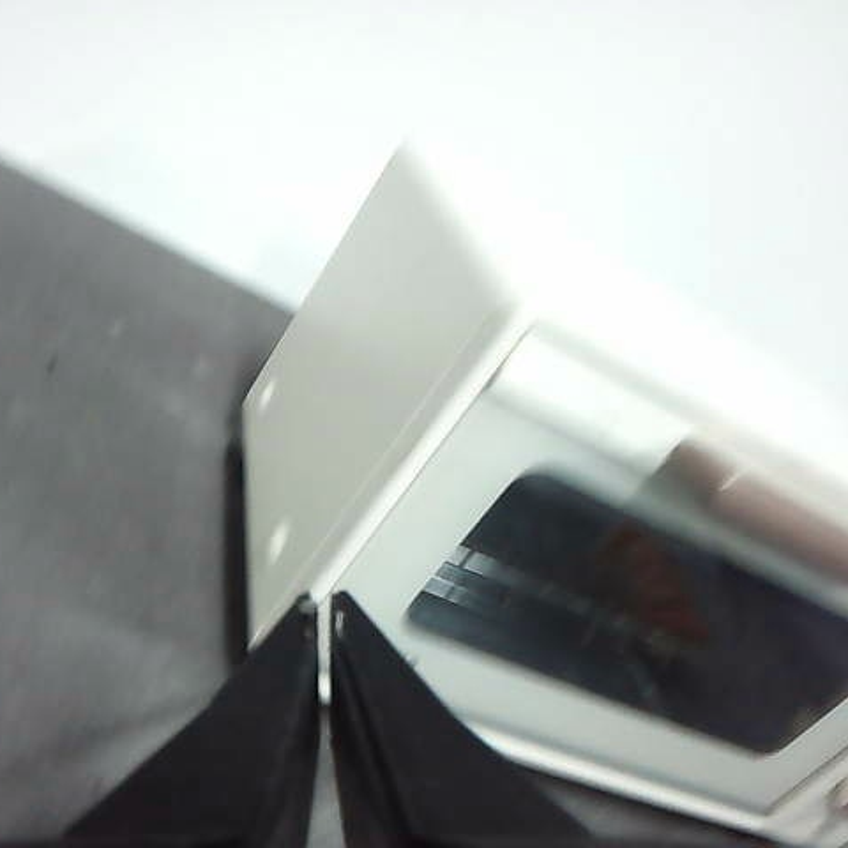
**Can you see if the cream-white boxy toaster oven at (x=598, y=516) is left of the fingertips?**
no

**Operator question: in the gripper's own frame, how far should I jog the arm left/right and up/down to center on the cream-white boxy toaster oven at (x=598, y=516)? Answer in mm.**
100 millimetres to the right, 64 millimetres down

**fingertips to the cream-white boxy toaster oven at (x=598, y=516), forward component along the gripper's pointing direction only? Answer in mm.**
approx. 151 millimetres

